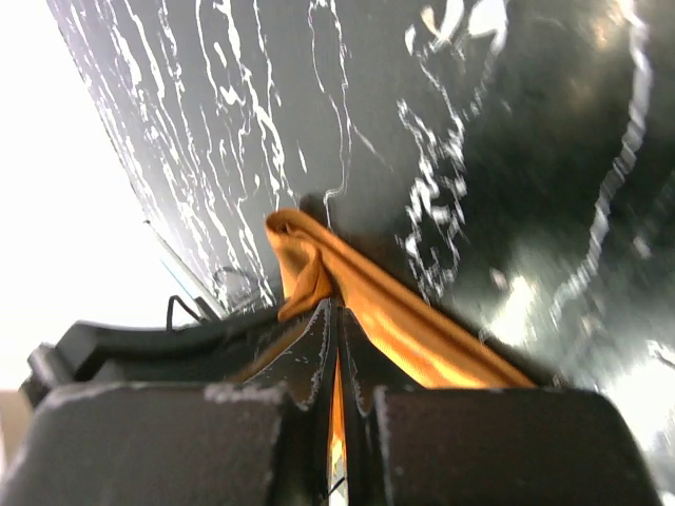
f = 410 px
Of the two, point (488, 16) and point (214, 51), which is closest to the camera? point (488, 16)
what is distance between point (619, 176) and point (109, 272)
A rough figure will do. 31 inches
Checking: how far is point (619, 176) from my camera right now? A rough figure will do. 3 inches
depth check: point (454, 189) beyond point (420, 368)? nope
